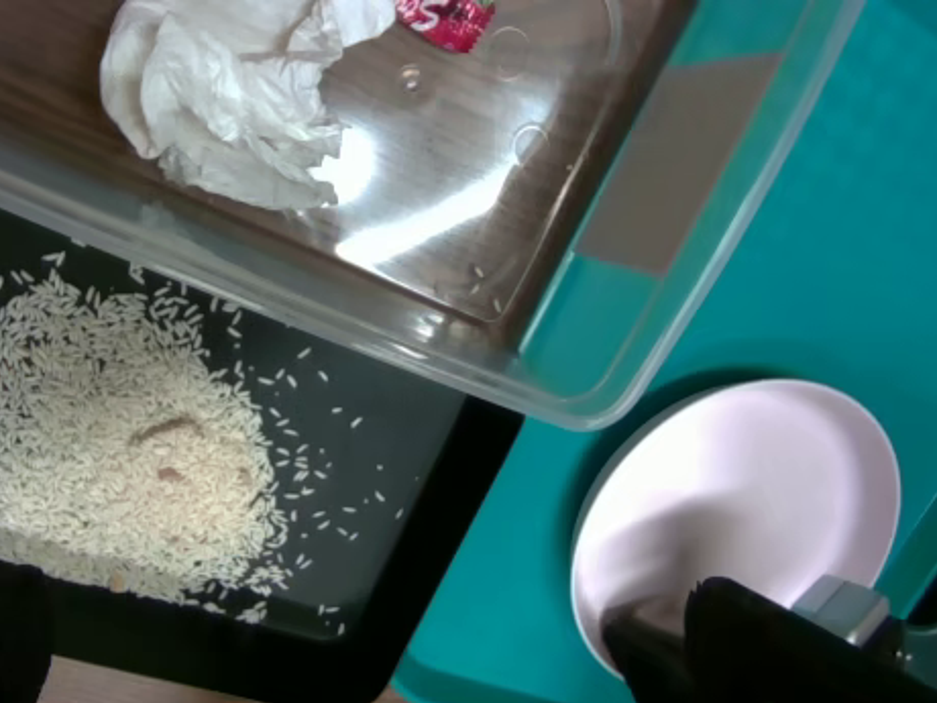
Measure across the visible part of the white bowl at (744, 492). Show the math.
True size ≈ 18.6 cm
Opposite edges: (573, 563), (893, 453)
Size in the image = √((893 - 573)² + (563 - 453)²) = 338 px
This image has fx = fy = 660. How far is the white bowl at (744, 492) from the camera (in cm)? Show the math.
Depth = focal length × true size / size in the image = 660 × 18.6 / 338 = 36.3 cm
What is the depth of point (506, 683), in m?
0.370
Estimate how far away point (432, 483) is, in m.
0.322
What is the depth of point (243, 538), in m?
0.314
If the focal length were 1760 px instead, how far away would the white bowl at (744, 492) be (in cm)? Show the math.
Depth = focal length × true size / size in the image = 1760 × 18.6 / 338 = 96.9 cm
